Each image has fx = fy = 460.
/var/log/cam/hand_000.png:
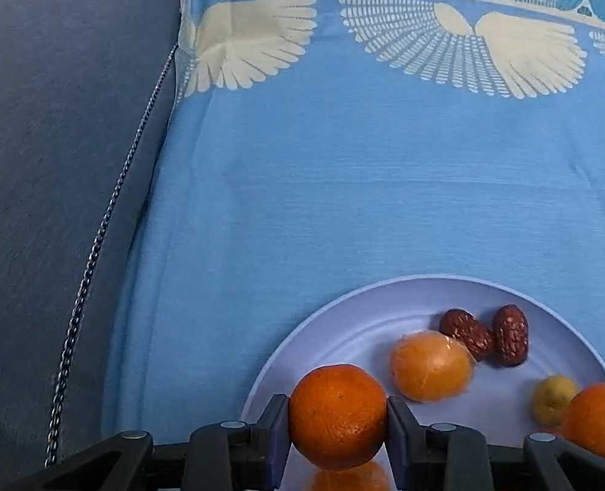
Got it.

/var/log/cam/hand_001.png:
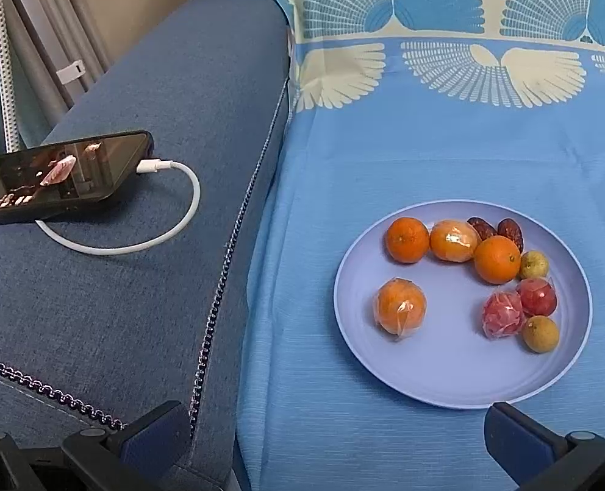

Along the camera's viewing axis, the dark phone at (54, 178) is 0.278 m out.
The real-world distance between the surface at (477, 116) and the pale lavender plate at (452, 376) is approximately 0.358 m.
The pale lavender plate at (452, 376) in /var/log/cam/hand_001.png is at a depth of 0.302 m.
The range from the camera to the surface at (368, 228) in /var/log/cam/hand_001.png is 0.385 m.
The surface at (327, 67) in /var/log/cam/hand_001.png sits 0.641 m from the camera.
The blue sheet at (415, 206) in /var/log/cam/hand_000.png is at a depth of 0.304 m.
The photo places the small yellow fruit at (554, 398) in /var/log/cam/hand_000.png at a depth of 0.194 m.
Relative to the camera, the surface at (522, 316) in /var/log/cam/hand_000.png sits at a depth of 0.221 m.
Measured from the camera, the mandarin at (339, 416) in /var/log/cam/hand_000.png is 0.130 m away.
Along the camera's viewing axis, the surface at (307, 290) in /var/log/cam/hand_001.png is 0.378 m out.
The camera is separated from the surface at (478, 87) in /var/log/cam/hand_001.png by 0.564 m.
